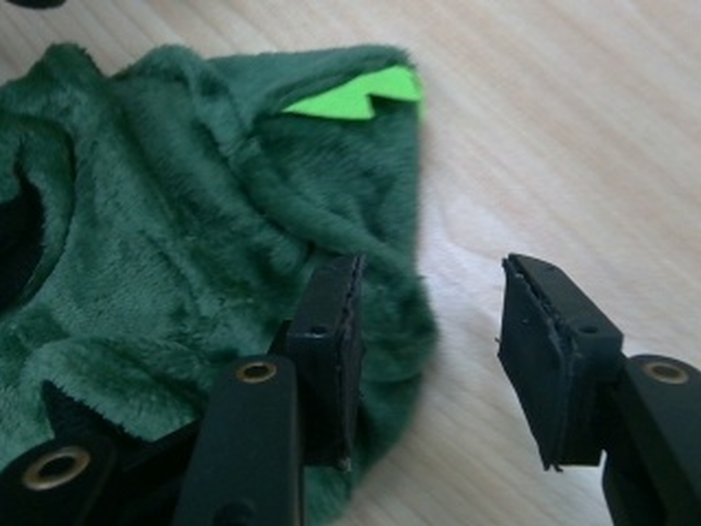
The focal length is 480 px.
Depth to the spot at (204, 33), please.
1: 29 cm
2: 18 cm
2
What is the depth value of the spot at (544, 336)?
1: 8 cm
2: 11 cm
1
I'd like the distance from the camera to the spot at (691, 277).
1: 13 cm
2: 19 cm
1
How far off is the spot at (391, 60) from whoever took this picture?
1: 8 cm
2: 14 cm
2
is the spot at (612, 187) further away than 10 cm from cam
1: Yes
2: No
1
